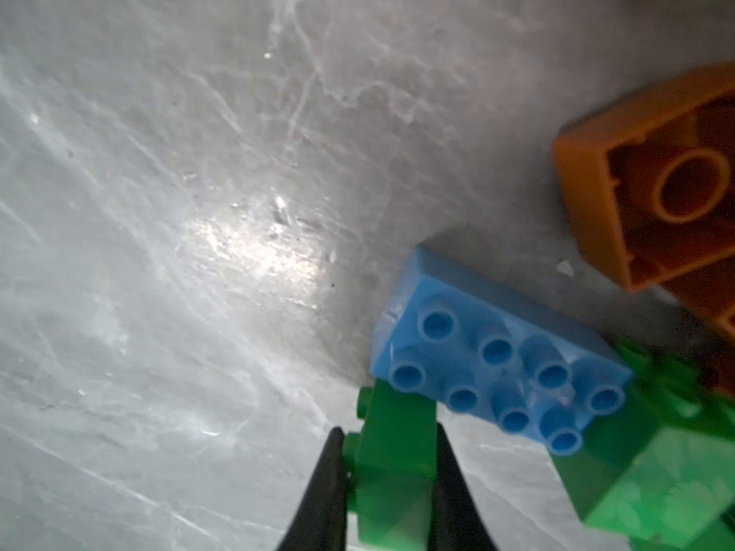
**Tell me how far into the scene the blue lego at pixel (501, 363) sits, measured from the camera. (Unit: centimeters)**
7.6

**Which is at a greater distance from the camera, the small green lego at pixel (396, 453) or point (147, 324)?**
point (147, 324)

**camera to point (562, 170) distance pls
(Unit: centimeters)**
7.1

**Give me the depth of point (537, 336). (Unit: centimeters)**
7.8

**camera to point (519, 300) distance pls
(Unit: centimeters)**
8.7

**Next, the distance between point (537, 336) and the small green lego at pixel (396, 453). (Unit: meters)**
0.044

